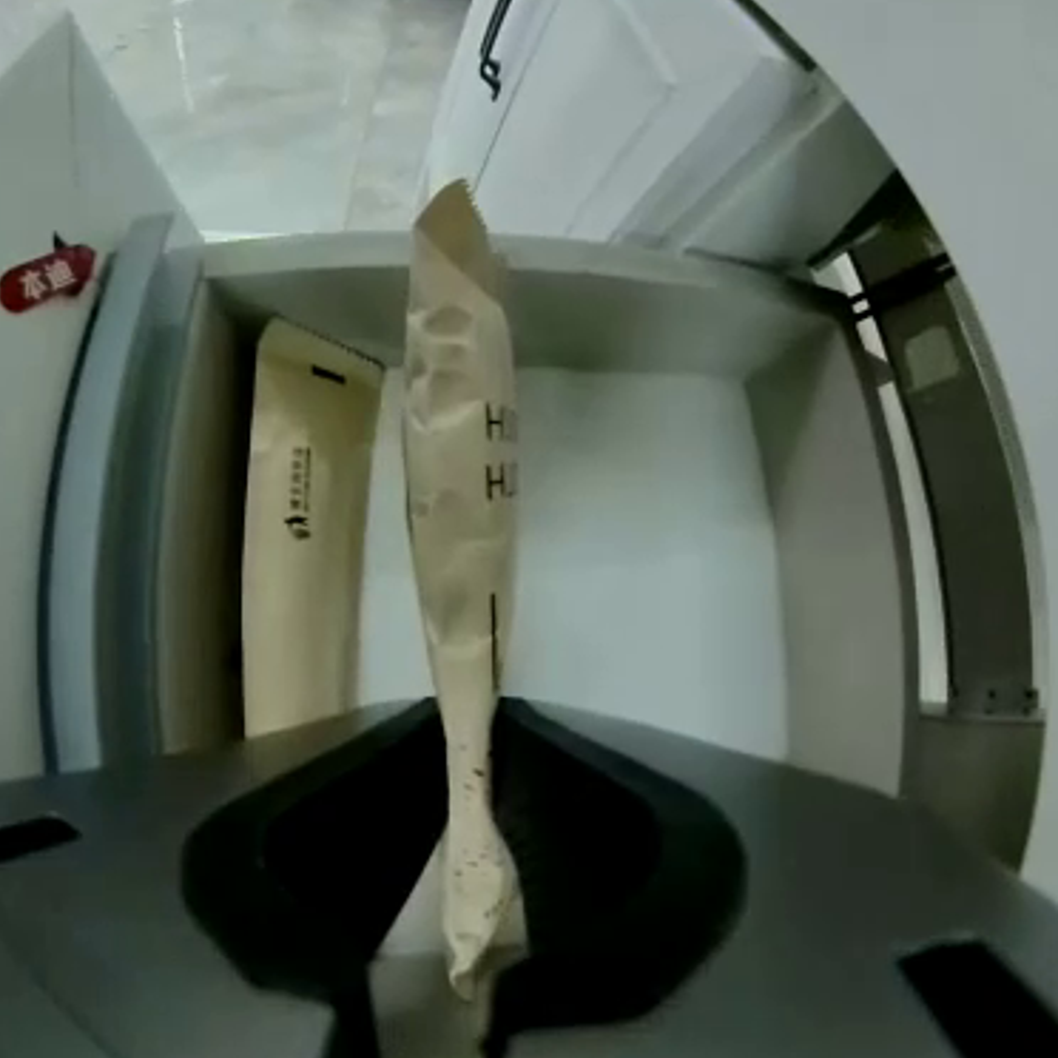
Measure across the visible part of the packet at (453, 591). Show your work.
Real size ≈ 2.3 cm
Edge pixels: (416, 592), (510, 590)
Size in pixels = √((510 - 416)² + (592 - 590)²) = 94 px
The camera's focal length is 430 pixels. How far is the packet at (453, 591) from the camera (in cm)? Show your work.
Distance from the camera = focal length · real size / size in pixels = 430 · 2.3 / 94 = 10.5 cm
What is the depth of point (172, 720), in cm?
10.0
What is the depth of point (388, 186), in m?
0.74
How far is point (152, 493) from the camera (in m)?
0.10
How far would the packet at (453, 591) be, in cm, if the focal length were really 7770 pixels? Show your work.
Distance from the camera = focal length · real size / size in pixels = 7770 · 2.3 / 94 = 190.1 cm
